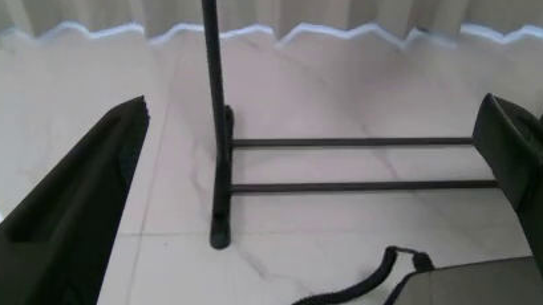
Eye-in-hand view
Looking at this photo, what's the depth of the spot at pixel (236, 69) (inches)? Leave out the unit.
50
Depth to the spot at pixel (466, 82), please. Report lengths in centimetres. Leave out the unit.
127
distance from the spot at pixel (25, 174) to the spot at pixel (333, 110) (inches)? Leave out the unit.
30
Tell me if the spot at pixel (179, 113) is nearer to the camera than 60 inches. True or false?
true
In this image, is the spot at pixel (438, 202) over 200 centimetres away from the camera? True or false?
false
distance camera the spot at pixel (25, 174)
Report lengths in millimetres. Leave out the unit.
967
